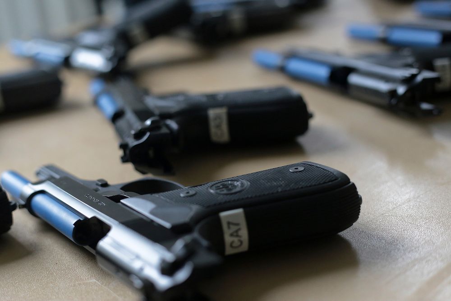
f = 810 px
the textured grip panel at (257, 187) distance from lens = 41.8 cm
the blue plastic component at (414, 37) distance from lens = 72.2 cm
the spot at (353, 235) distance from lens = 43.7 cm
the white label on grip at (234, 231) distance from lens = 40.0 cm
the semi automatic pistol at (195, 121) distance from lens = 54.1 cm
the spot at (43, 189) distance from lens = 46.5 cm
